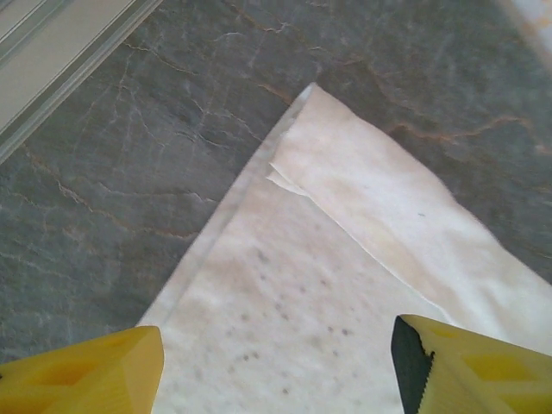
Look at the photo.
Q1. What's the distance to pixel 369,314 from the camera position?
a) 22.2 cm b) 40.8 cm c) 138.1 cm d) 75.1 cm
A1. a) 22.2 cm

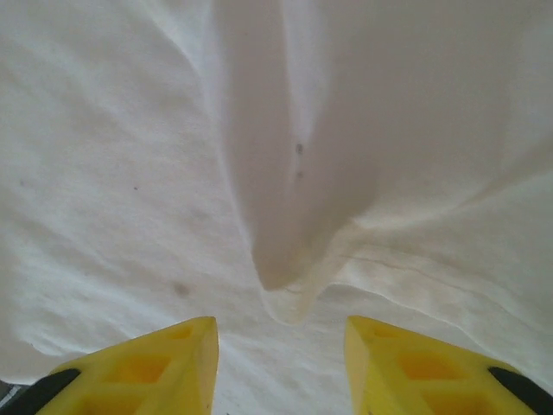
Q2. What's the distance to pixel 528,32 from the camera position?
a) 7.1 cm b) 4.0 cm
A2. a) 7.1 cm

